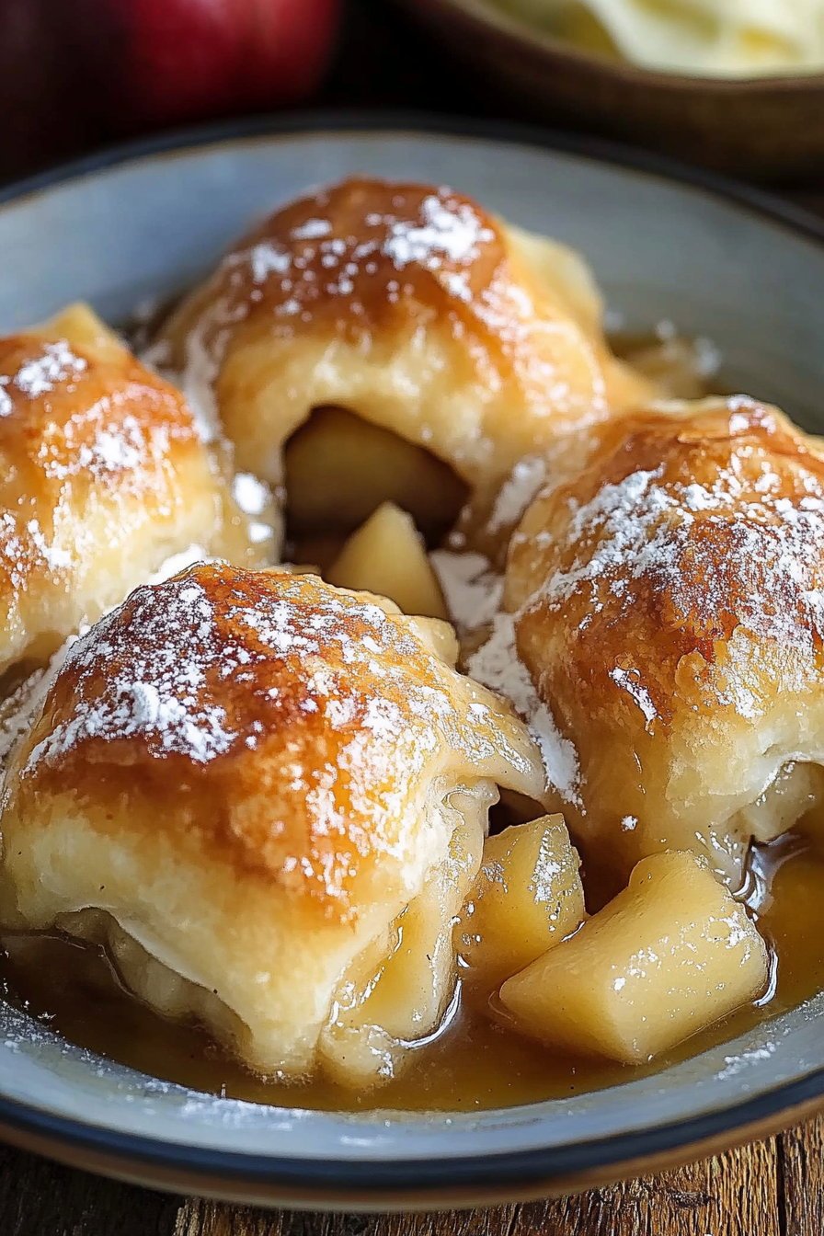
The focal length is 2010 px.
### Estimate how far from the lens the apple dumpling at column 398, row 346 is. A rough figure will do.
0.35 meters from the camera.

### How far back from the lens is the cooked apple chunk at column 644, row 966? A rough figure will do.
I'd say 0.29 meters.

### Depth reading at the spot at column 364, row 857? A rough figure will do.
The depth is 0.28 meters.

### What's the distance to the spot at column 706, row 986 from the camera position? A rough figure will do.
About 0.29 meters.

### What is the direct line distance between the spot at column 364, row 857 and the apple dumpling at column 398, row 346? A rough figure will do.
Around 0.11 meters, point to point.

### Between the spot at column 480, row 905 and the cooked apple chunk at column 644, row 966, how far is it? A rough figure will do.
Looks like 0.03 meters.

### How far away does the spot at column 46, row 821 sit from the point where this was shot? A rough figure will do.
0.29 meters.

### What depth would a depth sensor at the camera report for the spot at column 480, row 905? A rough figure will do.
Approximately 0.30 meters.

